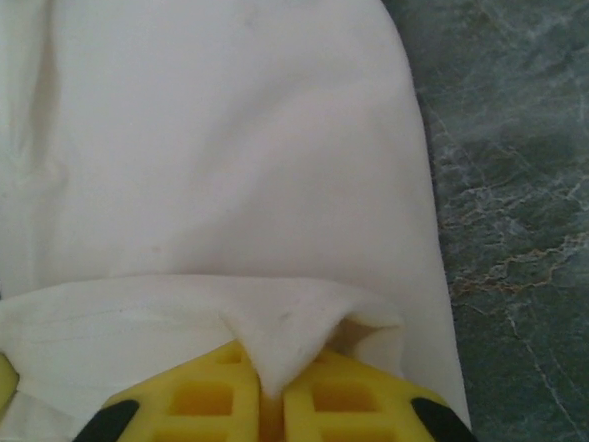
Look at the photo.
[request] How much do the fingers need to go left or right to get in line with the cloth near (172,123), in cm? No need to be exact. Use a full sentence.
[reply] For the fingers to line up with the cloth near (172,123), the hand should shift 4 cm to the left.
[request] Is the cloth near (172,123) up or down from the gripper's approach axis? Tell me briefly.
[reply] It's up in the gripper's frame.
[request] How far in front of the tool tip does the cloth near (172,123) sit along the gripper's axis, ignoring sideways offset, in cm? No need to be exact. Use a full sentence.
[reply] Depth-wise, along the approach, the cloth near (172,123) lies in front of the fingers by 7 cm.
